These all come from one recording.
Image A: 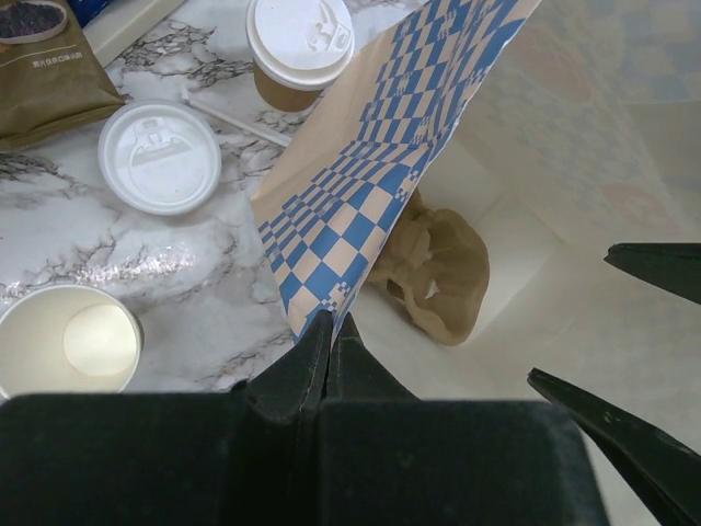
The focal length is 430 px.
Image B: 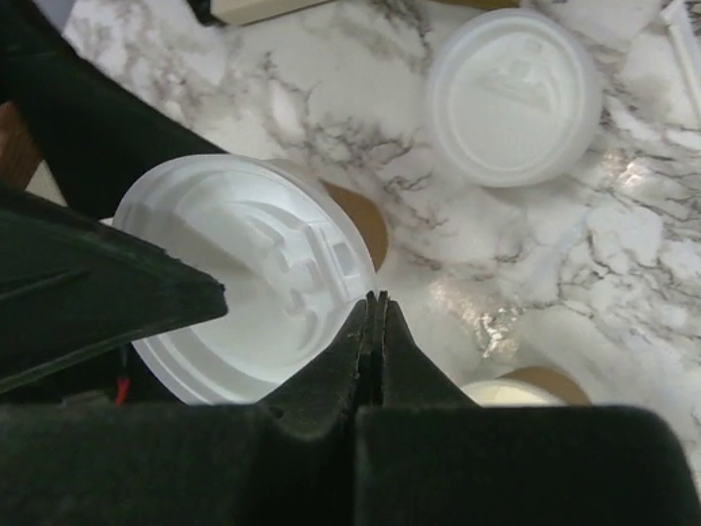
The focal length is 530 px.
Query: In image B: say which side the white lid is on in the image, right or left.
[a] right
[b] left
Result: a
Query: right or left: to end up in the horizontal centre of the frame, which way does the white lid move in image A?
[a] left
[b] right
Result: b
